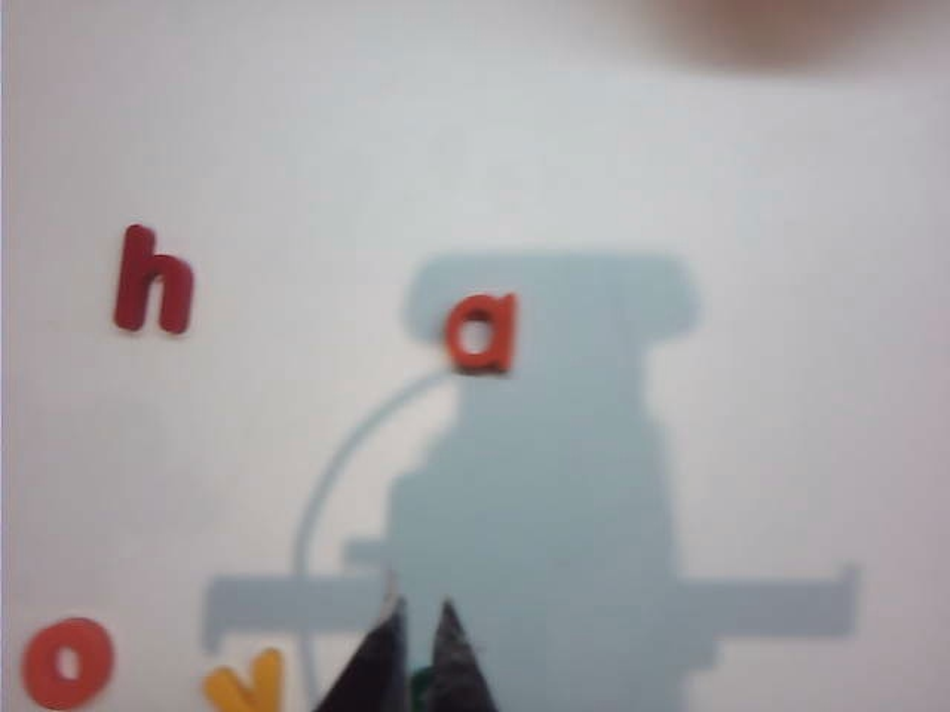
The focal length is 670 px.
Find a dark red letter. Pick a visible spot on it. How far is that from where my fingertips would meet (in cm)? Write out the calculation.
Where the fingertips would meet: pixel (420, 616), depth ≈ 9.6 cm
Dark red letter: pixel (143, 266), depth ≈ 20.3 cm
Ahead = object depth - fingertip depth = 20.3 - 9.6 = 10.7 cm
Right of the fingertips ≈ -9.3 cm
Down from the fingertips ≈ -6.3 cm
Distance = sqrt(ahead^2 + right^2 + down^2) = sqrt(10.7^2 + (-9.3)^2 + (-6.3)^2) = 15.5 cm
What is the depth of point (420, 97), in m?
0.21
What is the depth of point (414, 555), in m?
0.20
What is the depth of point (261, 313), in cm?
20.6
